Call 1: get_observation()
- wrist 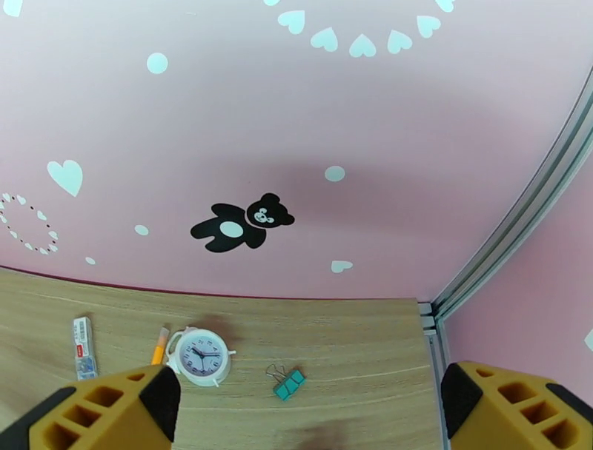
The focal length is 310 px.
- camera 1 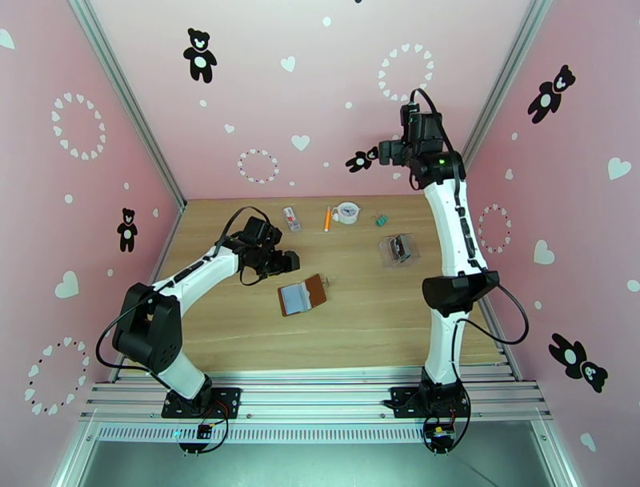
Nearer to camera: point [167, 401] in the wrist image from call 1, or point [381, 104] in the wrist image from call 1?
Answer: Point [167, 401] in the wrist image from call 1.
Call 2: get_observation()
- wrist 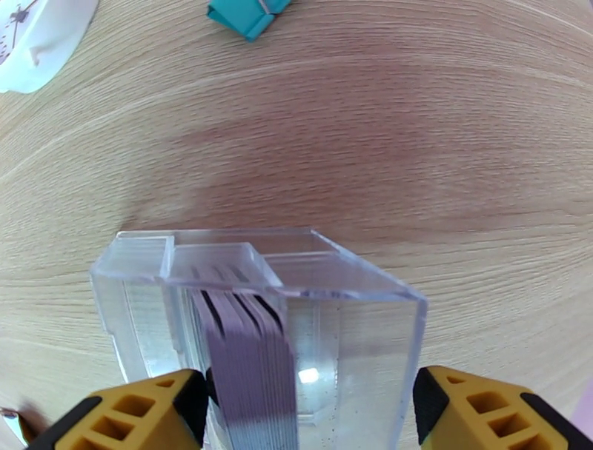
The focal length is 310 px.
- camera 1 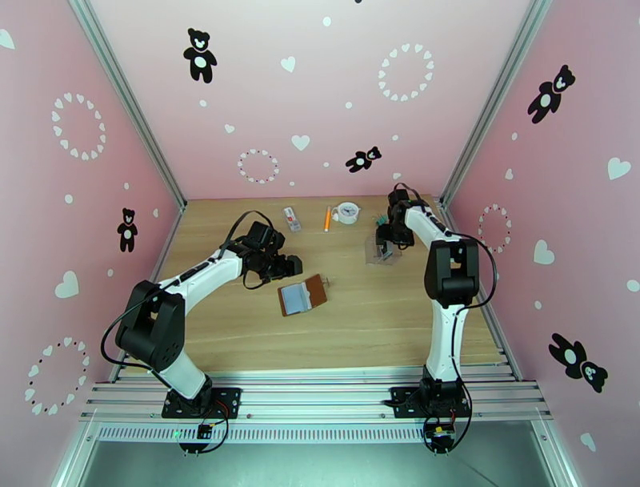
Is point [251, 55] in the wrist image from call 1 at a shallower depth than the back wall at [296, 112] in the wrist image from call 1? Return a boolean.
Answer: True
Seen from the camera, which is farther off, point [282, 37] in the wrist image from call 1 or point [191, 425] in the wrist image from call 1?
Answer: Point [191, 425] in the wrist image from call 1.
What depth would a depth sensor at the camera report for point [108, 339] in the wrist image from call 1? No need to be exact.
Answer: Approx. 44cm.
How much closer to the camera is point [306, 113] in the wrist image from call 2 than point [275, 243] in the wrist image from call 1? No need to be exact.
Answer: 32cm.
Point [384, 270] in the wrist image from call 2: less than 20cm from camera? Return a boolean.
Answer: True
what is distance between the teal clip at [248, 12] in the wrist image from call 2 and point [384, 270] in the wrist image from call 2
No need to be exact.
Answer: Approx. 12cm.
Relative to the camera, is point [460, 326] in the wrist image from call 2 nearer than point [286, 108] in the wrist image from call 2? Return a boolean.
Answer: False
